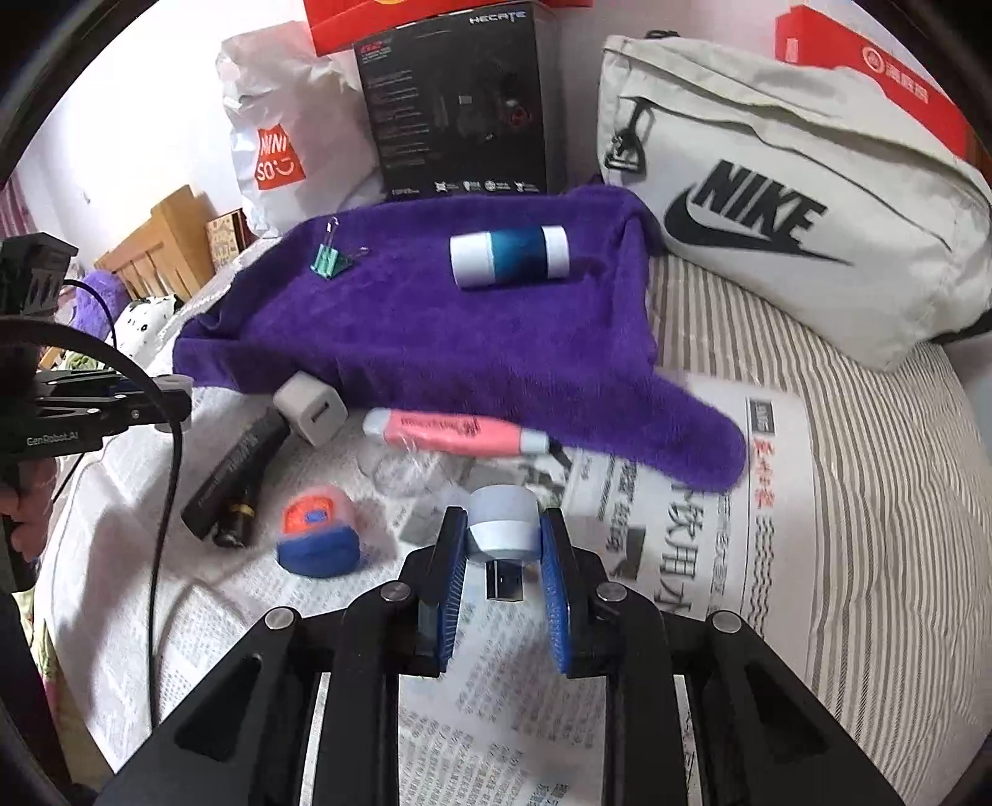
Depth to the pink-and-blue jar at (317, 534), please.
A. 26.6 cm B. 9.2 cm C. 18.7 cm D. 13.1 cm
D
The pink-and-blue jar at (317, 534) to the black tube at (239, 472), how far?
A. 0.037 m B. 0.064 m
B
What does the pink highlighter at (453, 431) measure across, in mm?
18 mm.
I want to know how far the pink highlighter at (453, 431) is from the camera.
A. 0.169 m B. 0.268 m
A
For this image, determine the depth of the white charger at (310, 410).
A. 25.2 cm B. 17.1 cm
B
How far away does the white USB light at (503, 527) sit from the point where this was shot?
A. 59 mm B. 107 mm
B
